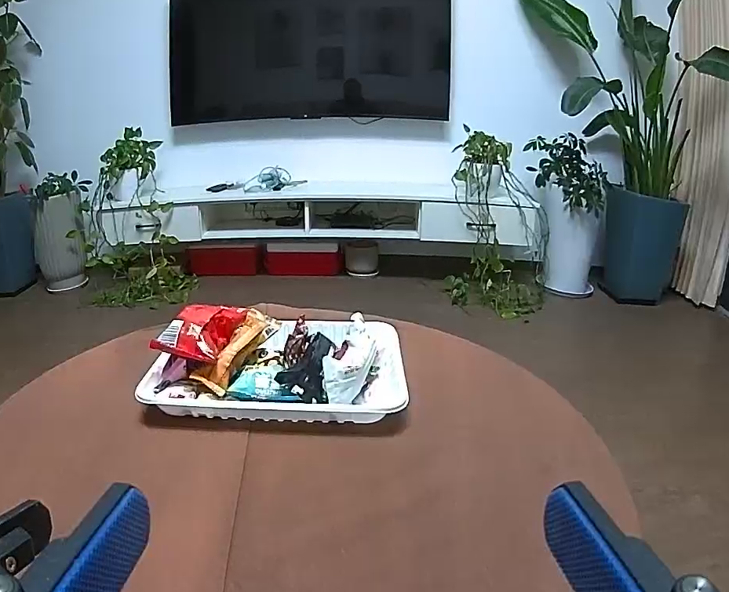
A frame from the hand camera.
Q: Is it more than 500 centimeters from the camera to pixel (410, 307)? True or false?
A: false
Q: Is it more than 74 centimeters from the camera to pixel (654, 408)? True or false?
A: true
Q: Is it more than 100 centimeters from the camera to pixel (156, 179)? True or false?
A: true
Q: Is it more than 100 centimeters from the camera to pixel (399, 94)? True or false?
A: true
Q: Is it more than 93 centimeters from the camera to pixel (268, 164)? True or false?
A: true
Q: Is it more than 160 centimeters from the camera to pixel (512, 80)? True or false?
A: true
